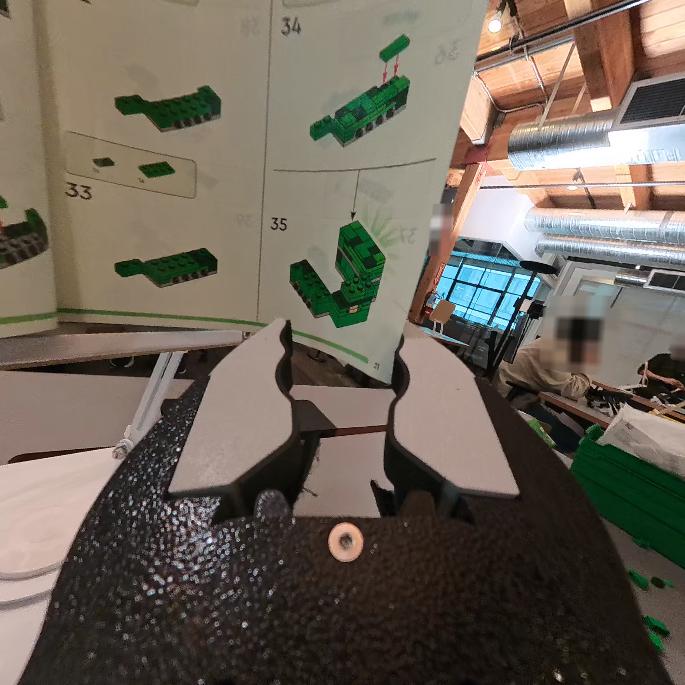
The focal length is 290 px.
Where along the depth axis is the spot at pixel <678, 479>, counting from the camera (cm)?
The spot at pixel <678, 479> sits about 46.2cm away.
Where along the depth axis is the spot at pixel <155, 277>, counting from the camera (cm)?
The spot at pixel <155, 277> sits about 15.0cm away.
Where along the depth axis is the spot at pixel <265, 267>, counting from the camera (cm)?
The spot at pixel <265, 267> sits about 16.0cm away.
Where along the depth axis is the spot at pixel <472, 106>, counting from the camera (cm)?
The spot at pixel <472, 106> sits about 321.5cm away.
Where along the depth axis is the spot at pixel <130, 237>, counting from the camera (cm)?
The spot at pixel <130, 237> sits about 14.2cm away.
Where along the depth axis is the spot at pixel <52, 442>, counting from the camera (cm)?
The spot at pixel <52, 442> sits about 27.2cm away.
